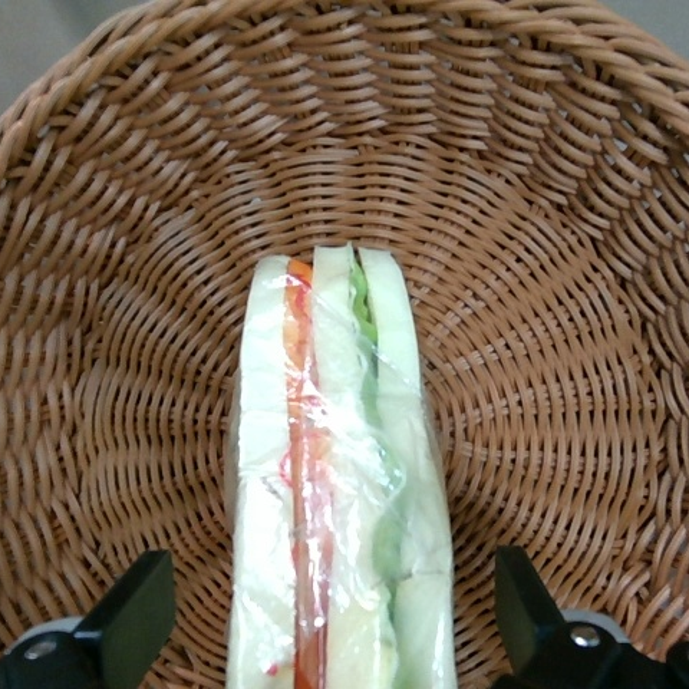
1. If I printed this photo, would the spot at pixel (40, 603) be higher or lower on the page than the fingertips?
lower
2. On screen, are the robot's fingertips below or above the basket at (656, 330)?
below
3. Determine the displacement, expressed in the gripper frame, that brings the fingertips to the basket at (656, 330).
0.112 metres right, then 0.054 metres up, then 0.039 metres forward
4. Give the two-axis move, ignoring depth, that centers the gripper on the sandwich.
0.004 metres right, then 0.024 metres up
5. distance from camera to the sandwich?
0.135 metres
